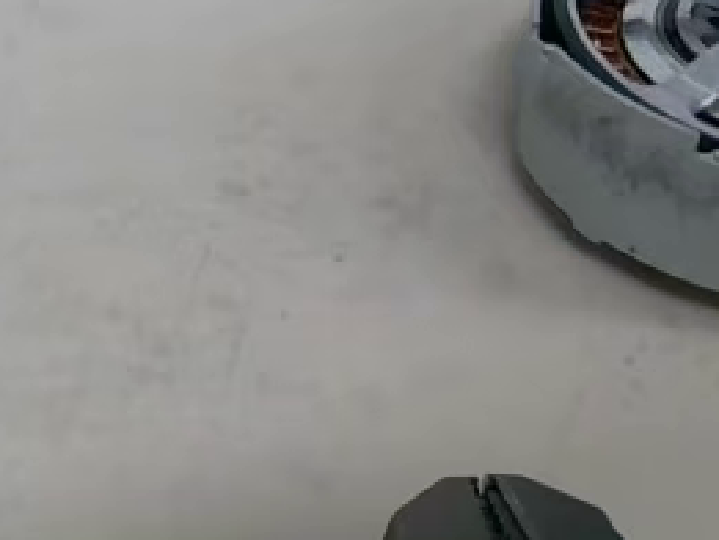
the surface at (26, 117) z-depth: 208 mm
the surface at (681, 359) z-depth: 159 mm
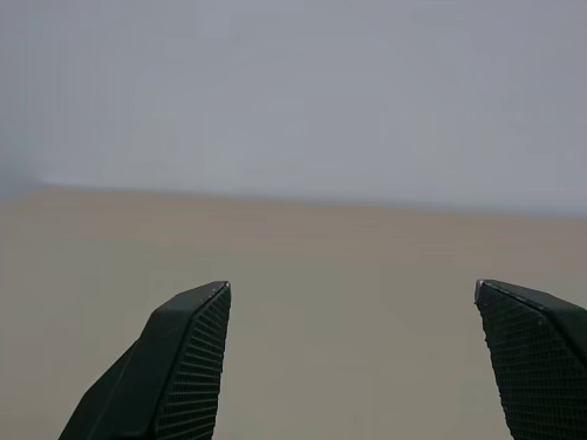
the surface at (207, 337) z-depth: 83 mm
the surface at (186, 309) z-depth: 78 mm
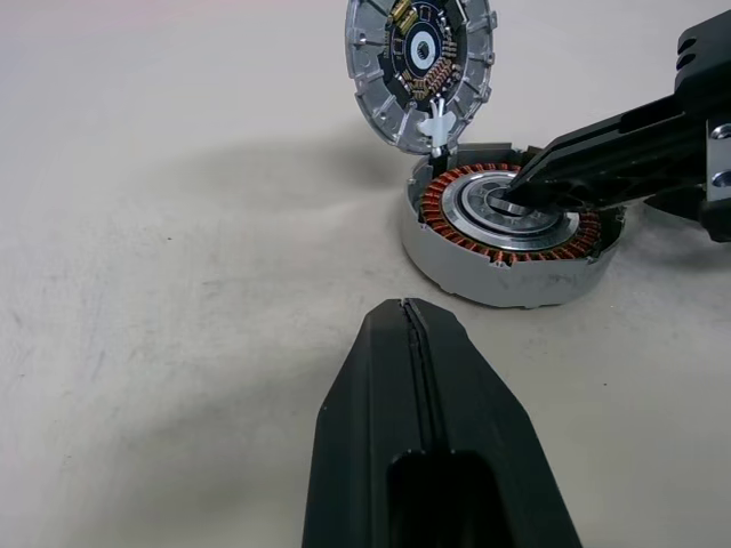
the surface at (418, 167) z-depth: 212 mm
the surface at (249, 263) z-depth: 200 mm
